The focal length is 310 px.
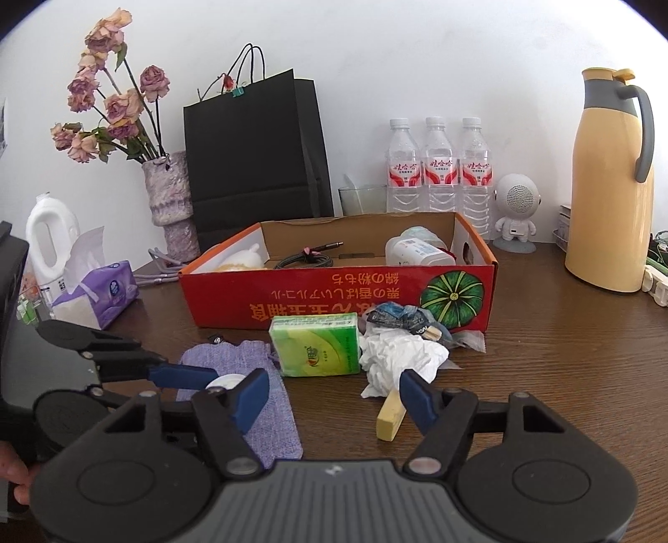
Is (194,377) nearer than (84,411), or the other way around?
(84,411)

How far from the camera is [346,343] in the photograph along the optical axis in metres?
0.230

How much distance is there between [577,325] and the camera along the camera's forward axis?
0.255 metres

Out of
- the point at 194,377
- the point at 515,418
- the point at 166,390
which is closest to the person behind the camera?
the point at 515,418

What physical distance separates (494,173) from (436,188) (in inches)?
4.99

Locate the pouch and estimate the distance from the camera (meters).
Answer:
[276,423], 0.199 meters

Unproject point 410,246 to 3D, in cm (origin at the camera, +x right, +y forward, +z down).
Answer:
(7.8, 31.5, -5.7)

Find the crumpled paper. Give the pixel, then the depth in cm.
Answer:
[401,355], 21.1 cm

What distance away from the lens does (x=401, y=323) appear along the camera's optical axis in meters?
0.239

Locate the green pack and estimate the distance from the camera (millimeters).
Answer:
(315, 347), 233 millimeters

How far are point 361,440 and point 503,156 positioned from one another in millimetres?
530

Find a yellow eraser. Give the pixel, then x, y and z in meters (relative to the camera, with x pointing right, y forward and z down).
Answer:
(390, 416), at (0.034, 0.177, 0.070)

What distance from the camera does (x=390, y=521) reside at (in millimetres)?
41

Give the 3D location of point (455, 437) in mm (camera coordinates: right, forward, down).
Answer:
(29, 66, 33)

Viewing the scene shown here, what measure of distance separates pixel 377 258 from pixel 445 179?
0.178 m

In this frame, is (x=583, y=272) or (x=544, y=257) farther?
(x=544, y=257)

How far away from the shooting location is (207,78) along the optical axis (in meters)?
0.513

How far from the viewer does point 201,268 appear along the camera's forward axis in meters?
0.354

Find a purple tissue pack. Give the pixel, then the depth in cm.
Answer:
[100,293], 35.9 cm

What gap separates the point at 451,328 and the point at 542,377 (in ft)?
0.324

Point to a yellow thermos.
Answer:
(612,188)

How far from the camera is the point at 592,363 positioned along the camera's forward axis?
20.2cm

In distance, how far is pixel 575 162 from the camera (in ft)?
1.015
